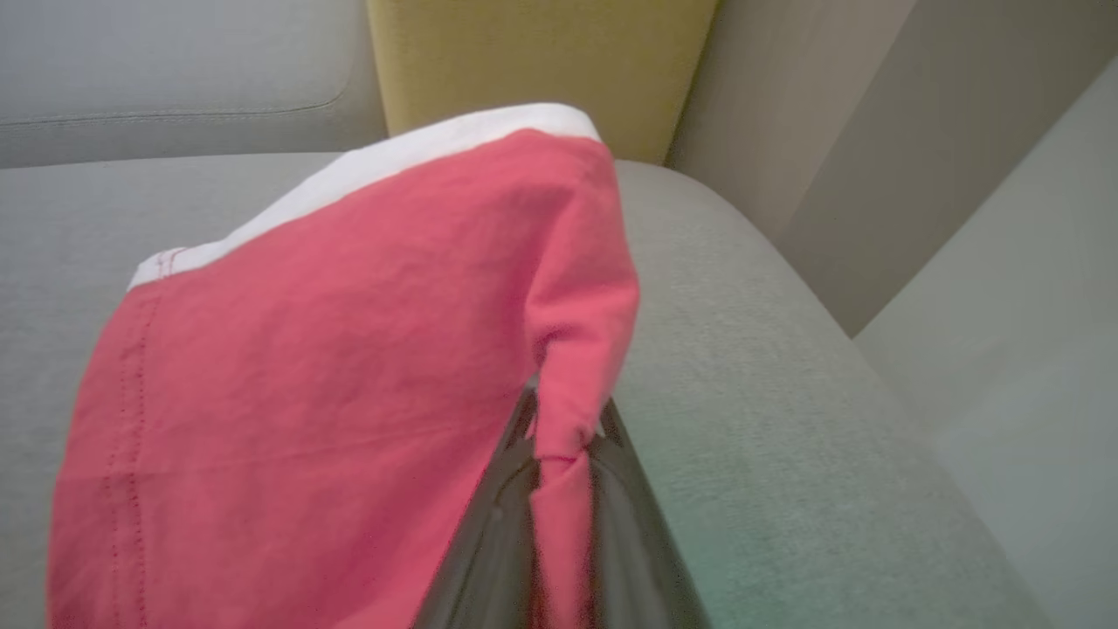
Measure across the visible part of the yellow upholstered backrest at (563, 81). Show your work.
Physical size ~ 29.4 cm
Endpoints: (380, 81), (690, 81)
Apparent size = 690 - 380 = 310 px
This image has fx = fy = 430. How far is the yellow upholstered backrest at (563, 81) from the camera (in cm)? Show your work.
Depth = focal length * physical size / apparent size = 430 * 29.4 / 310 = 40.8 cm
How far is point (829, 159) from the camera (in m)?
0.322
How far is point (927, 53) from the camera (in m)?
0.272
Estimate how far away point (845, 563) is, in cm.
16.6
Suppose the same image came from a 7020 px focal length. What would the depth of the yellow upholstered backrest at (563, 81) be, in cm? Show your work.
Depth = focal length * physical size / apparent size = 7020 * 29.4 / 310 = 665.8 cm
